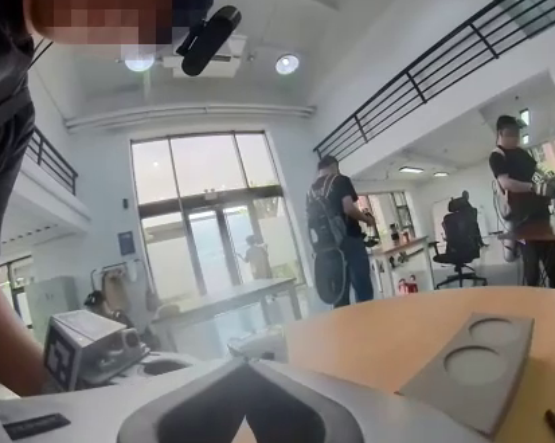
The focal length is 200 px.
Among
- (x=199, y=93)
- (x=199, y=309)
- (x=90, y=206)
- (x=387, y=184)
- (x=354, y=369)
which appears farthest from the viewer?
(x=387, y=184)

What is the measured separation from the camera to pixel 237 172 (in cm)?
667.7

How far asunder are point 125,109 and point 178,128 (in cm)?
170.3

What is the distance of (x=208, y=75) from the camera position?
5.214 metres

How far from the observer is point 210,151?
643.8cm

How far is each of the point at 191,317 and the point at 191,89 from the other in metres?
6.985

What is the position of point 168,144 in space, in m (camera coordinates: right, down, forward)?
(-3.384, -2.587, 5.829)

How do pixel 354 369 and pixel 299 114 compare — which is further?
pixel 299 114

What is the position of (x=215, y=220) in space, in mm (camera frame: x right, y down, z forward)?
(-1852, -47, 5915)

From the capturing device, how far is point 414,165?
6.795 m

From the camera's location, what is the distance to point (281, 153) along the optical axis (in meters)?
7.212

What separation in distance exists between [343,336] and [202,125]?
7133 mm

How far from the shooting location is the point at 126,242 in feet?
13.993

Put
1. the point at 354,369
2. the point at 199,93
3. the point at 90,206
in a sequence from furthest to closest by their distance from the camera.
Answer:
the point at 199,93 → the point at 90,206 → the point at 354,369

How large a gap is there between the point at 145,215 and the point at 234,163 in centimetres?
333.2

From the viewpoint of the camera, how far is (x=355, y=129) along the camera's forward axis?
20.283ft

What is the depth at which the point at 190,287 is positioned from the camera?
5035 millimetres

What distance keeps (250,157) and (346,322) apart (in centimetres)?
695.4

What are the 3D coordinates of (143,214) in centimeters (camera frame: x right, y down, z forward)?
(-371.2, -30.9, 492.4)

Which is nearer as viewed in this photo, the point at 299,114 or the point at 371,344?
the point at 371,344

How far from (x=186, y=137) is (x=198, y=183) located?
68.29 inches

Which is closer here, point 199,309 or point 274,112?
point 199,309

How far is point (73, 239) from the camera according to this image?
359.1cm
